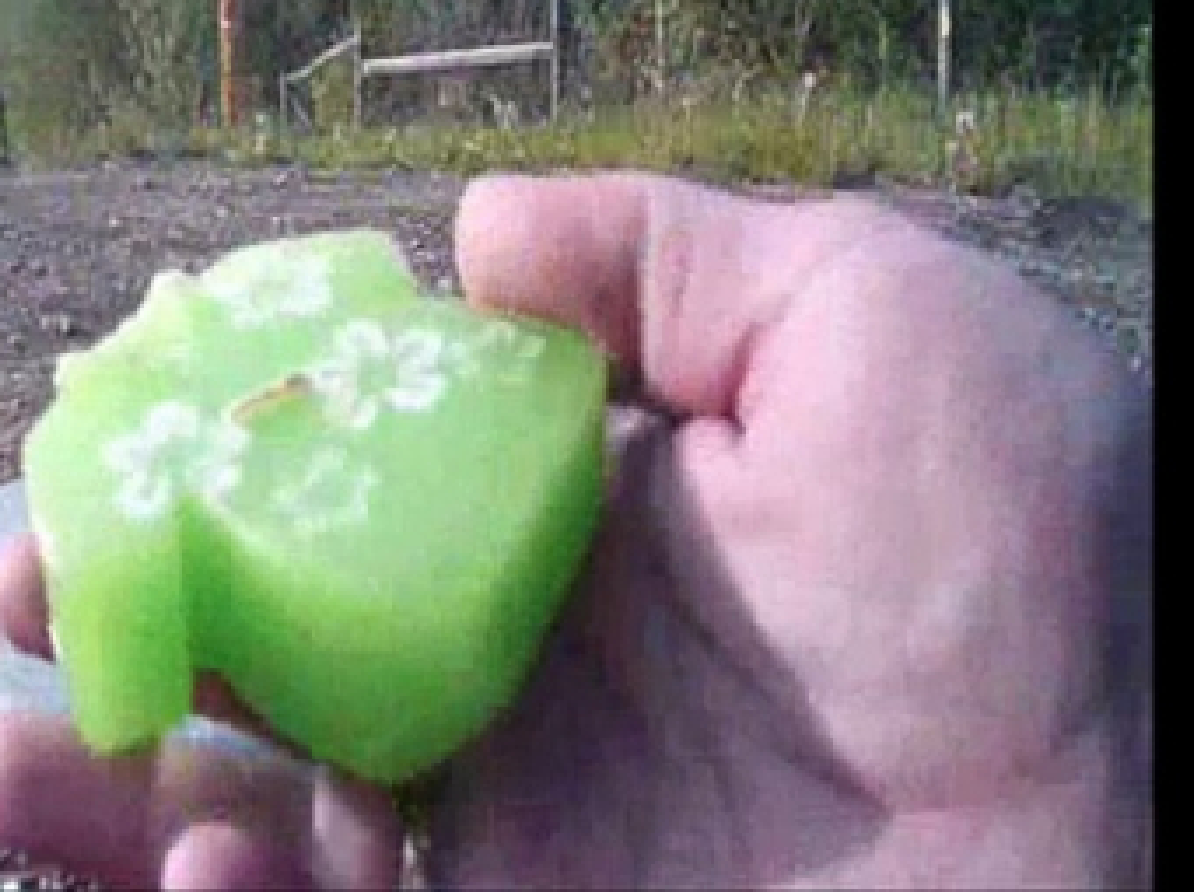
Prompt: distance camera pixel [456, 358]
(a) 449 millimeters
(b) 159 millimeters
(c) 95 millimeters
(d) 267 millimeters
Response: a

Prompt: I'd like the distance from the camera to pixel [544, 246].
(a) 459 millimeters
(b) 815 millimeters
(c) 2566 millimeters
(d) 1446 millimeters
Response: a

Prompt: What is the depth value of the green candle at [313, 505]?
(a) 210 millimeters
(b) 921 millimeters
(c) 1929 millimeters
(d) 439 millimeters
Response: d

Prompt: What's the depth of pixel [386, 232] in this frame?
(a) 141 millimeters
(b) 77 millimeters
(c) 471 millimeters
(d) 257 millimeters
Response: c

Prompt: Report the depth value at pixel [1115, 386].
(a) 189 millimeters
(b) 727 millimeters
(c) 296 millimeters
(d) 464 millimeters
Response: d

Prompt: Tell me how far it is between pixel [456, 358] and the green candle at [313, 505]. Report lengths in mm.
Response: 26 millimeters

